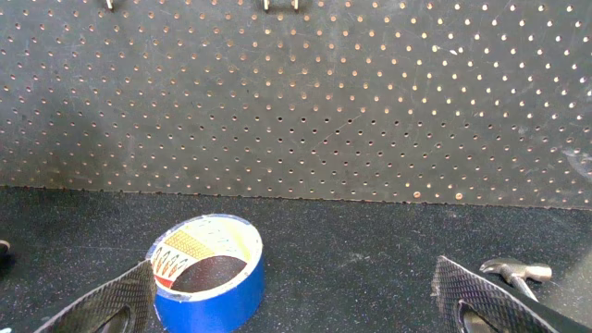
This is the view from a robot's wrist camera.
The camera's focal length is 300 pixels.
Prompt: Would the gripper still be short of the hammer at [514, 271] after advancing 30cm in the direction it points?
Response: No.

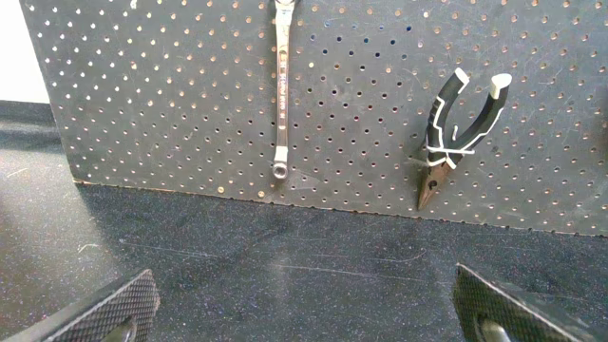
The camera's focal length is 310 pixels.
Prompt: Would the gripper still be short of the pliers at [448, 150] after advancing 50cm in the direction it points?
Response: No.

